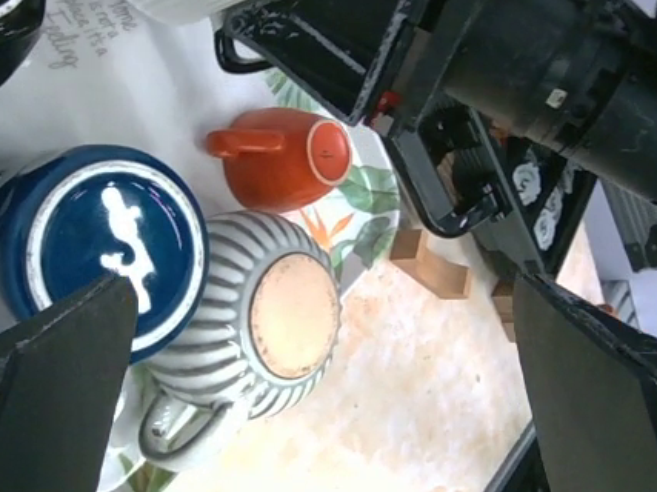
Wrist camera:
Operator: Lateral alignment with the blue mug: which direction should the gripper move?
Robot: left
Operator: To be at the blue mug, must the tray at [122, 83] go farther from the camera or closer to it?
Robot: closer
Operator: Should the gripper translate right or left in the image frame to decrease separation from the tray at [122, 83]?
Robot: left
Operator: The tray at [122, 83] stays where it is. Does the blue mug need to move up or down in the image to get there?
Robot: up
